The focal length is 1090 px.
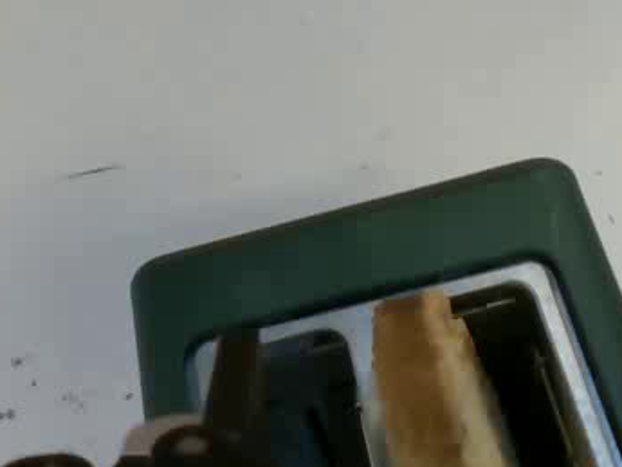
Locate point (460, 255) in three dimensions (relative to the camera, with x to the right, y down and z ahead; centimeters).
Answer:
(3.9, 0.6, 28.5)

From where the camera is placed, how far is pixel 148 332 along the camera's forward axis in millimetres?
297

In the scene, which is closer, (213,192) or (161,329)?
(161,329)

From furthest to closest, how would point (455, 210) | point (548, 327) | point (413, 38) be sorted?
point (413, 38) → point (455, 210) → point (548, 327)

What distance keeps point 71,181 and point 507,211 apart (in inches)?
11.61

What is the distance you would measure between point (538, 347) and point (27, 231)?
0.31 metres

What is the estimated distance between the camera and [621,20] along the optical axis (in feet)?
1.69

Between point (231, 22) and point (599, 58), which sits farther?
point (231, 22)

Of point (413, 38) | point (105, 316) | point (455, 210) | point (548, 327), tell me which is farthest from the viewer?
point (413, 38)

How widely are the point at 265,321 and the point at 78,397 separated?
0.21m

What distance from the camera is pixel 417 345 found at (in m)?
0.23

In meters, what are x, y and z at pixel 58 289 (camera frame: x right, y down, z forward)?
(-0.115, 0.025, 0.500)

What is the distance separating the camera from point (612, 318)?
27.1 cm

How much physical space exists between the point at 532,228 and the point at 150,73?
314 mm

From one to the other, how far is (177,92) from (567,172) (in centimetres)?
29.0

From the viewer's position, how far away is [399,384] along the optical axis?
0.714 feet

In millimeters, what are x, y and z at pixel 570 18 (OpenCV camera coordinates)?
(125, -103, 522)

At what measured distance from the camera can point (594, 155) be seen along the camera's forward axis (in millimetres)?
482

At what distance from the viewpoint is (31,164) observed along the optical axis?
1.768 ft

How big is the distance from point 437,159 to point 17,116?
219mm

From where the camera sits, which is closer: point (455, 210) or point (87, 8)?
point (455, 210)

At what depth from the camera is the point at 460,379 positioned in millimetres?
228

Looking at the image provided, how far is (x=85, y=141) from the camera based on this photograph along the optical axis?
0.54 metres
